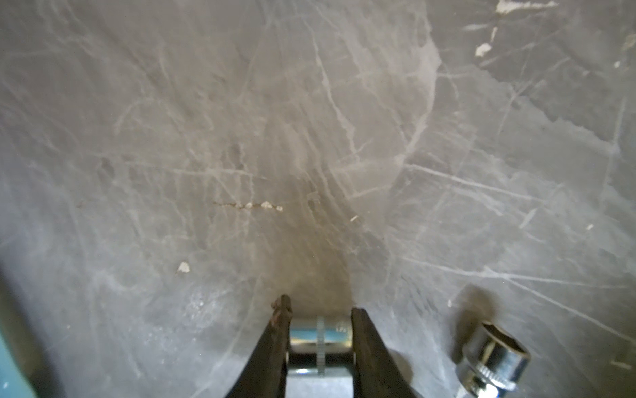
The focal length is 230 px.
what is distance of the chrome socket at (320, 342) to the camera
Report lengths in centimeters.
8.4
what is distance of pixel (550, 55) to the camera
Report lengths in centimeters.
10.3
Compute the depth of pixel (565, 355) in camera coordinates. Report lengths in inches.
4.5
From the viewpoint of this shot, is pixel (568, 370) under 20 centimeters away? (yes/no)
Yes
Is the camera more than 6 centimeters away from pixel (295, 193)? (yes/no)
Yes
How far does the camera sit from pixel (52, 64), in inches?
3.3
